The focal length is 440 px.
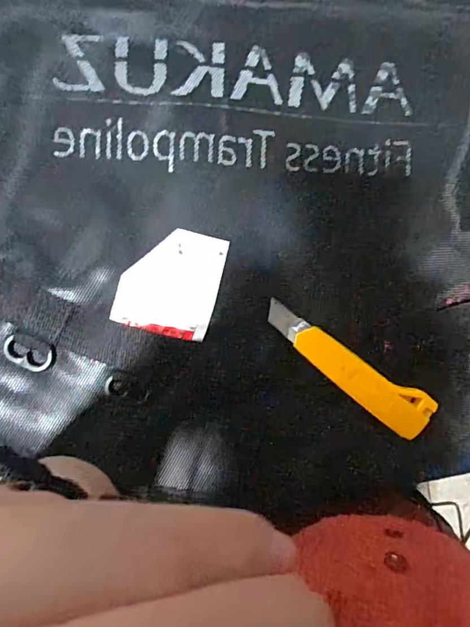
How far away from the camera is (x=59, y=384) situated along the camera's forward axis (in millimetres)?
357

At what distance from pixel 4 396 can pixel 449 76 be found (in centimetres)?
47.5

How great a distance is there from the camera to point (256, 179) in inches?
15.11

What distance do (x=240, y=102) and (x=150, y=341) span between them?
8.55 inches

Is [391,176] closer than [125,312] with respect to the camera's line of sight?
No

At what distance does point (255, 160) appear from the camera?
383 mm

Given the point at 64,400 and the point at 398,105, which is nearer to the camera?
the point at 64,400

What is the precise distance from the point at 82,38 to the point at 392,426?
417 millimetres

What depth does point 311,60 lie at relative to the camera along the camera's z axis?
1.272 ft

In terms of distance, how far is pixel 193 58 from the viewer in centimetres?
37.3

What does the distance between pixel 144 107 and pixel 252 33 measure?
0.114 m

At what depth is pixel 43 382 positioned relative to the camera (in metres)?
0.356

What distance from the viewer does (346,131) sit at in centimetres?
39.3

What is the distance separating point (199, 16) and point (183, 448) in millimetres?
367

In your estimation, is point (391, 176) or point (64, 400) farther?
point (391, 176)

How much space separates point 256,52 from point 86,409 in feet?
1.095

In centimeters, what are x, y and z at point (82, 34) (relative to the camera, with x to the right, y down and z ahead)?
(-13.0, -23.7, 37.4)

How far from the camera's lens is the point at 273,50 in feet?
1.251

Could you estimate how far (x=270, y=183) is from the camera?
1.266 ft

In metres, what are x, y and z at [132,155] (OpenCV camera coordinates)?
(-0.087, -0.134, 0.372)

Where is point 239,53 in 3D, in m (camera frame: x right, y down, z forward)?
(0.004, -0.223, 0.378)
